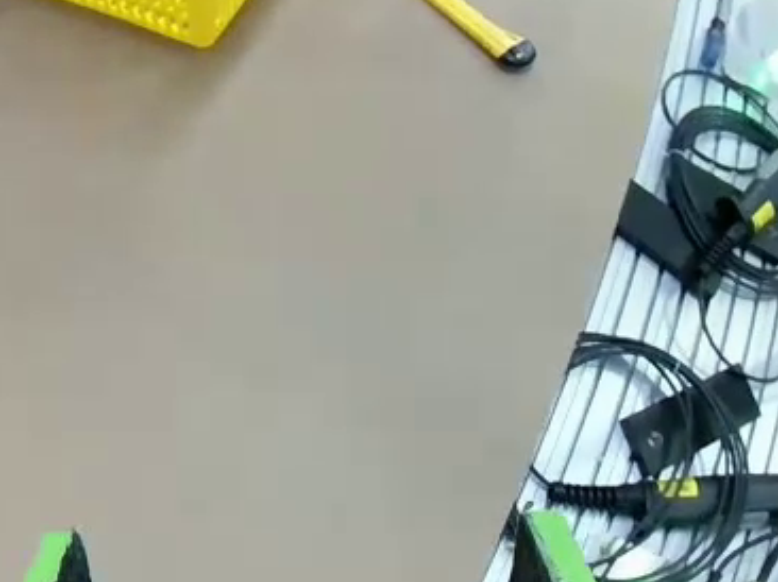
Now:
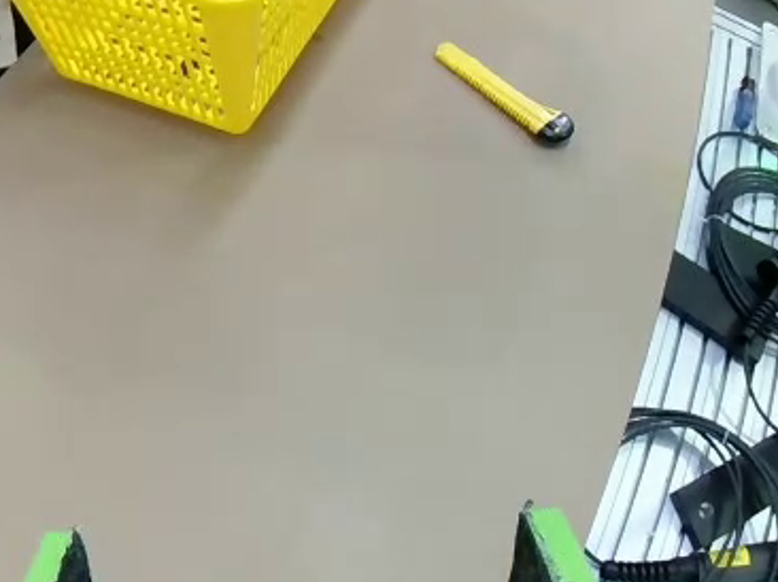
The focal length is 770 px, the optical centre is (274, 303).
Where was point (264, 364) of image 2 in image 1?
[220, 272]
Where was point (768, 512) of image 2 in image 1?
[717, 446]
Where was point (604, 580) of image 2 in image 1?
[553, 502]
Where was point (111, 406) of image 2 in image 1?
[70, 312]
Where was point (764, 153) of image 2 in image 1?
[730, 94]
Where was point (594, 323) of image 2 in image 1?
[546, 246]
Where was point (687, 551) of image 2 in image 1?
[635, 478]
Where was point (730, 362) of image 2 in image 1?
[685, 295]
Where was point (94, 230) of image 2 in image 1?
[58, 140]
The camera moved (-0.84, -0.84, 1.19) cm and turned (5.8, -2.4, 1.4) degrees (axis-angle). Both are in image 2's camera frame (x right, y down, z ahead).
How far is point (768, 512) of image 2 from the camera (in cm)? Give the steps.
Same point in image 1: (717, 446)
Lens distortion: too large to triangulate
Depth by eye ≈ 59.1 cm
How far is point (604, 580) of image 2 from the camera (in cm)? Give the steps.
Same point in image 1: (553, 502)
Lens distortion: too large to triangulate
Depth by eye ≈ 57.6 cm
